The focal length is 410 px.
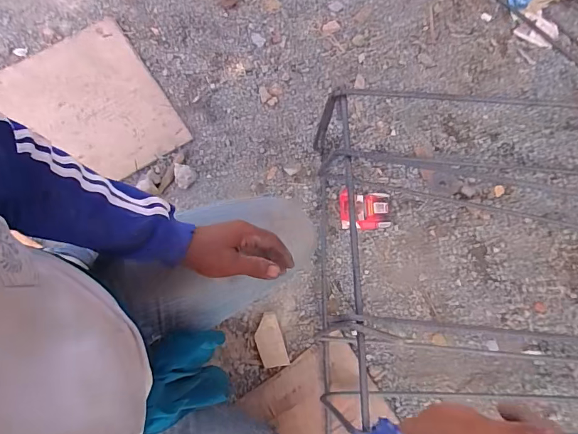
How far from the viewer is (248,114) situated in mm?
967

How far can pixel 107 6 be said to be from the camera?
998 millimetres

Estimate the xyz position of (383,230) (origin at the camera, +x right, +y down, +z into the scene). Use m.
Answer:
(0.209, 0.029, 0.919)

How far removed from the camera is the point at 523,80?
41.48 inches

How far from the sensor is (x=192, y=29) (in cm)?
102.1

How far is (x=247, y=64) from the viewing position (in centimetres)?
101.5

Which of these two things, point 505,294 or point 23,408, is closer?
point 23,408

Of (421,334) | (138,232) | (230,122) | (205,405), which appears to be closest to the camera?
(138,232)

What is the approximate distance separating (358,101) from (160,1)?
0.572m

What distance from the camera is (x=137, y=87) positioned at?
947mm

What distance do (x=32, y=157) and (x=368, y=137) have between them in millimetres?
741

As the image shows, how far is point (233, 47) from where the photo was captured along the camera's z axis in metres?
1.026

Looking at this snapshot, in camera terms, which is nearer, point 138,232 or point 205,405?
point 138,232

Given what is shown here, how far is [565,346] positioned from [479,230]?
283 mm

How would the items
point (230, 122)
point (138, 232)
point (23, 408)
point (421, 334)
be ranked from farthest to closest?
point (230, 122) → point (421, 334) → point (138, 232) → point (23, 408)

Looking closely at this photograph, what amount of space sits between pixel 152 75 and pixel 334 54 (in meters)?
0.453

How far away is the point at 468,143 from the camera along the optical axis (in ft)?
3.268

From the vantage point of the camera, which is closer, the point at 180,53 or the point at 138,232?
the point at 138,232

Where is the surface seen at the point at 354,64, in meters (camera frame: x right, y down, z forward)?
(0.162, -0.383, 1.030)

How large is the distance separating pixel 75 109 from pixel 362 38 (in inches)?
28.68

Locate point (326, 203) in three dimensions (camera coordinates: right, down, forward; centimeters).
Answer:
(8.4, -3.0, 92.9)

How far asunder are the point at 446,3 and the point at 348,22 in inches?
10.72

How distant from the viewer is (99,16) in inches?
38.92
